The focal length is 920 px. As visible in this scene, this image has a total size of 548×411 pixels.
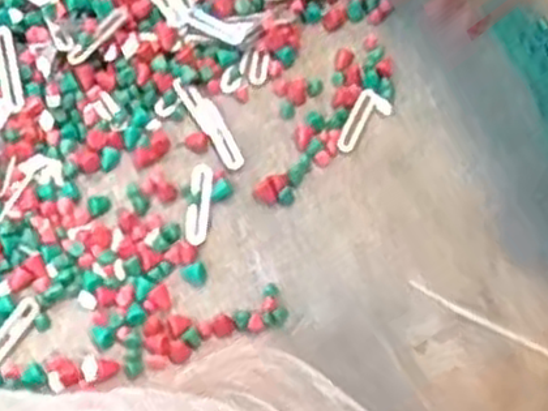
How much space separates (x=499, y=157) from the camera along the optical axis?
0.682 metres

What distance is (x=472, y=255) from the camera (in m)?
0.633

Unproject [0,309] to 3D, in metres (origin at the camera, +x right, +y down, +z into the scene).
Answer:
(-0.180, 0.069, 0.591)

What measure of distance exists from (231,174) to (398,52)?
0.160 m

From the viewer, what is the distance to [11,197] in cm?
62.8

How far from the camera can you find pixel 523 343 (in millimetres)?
594

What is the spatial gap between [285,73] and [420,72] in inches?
3.90

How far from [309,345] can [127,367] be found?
0.391 feet

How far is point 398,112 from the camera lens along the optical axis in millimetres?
686

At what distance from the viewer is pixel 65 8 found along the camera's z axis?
656 mm

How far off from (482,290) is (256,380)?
0.206 m

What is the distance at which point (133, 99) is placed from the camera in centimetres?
66.5

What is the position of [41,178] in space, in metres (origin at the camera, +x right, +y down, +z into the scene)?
(-0.164, -0.019, 0.637)

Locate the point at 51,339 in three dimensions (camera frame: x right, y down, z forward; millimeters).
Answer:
(-146, 88, 590)

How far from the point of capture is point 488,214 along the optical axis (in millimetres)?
657

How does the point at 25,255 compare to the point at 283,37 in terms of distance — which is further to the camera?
the point at 283,37

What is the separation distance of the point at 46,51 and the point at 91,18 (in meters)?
0.041

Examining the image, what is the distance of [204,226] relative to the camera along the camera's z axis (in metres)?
0.633

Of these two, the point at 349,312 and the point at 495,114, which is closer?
the point at 349,312

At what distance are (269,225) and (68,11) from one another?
21.0 centimetres

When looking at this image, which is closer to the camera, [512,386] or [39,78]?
[512,386]
